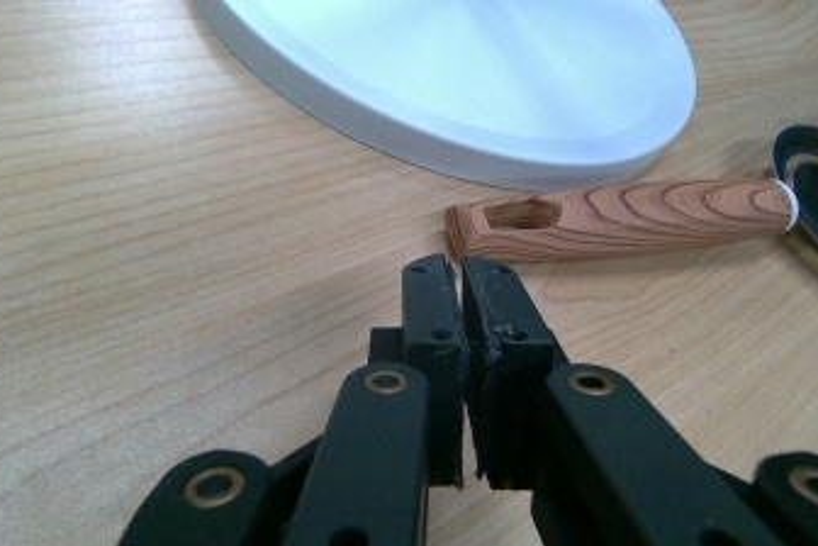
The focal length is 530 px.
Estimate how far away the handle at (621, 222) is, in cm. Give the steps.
Actual size ~ 2.0 cm
Edge pixels: (618, 185), (624, 253)
Size in pixels = sqrt((624 - 618)**2 + (253 - 185)**2) = 68 px
Depth = focal length * actual size / size in pixels = 530 * 2.0 / 68 = 15.6 cm
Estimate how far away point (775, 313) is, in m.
0.171
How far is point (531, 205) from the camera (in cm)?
14.4
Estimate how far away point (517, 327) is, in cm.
7.8
